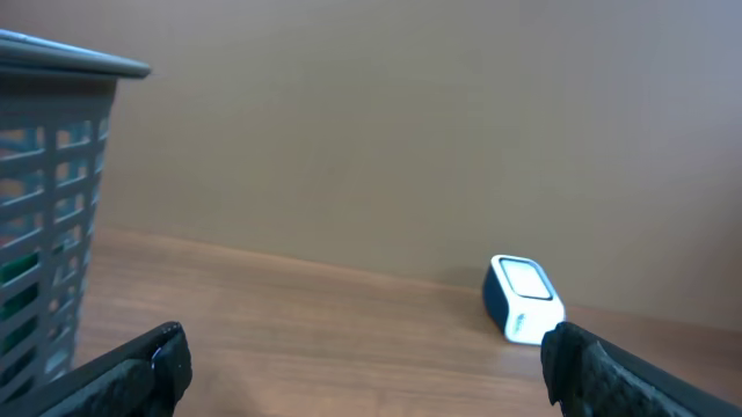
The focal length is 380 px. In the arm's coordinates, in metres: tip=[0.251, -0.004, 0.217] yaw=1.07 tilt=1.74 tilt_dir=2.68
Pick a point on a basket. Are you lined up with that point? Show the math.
Basket: at (60, 77)
Going straight down, the gripper lands: below the picture
Gap right in the picture ≈ -0.161 m
Gap up in the picture ≈ 0.107 m
Picture right, in the arm's axes = (cos(yaw), sin(yaw)) = (cos(1.07), sin(1.07)) = (0.480, 0.877)
Picture up, in the arm's axes = (-sin(yaw), cos(yaw)) = (-0.877, 0.480)
Move = gap right · picture right + gap up · picture up = -0.161 · (0.480, 0.877) + 0.107 · (-0.877, 0.480) = (-0.171, -0.090) m
New position = tip + move = (0.251, -0.004) + (-0.171, -0.090) = (0.080, -0.094) m
Distance to move = √((-0.171)² + (-0.090)²) = 0.193 m
Lined up (within 0.02 m)? 0.193 ≥ 0.02, so no
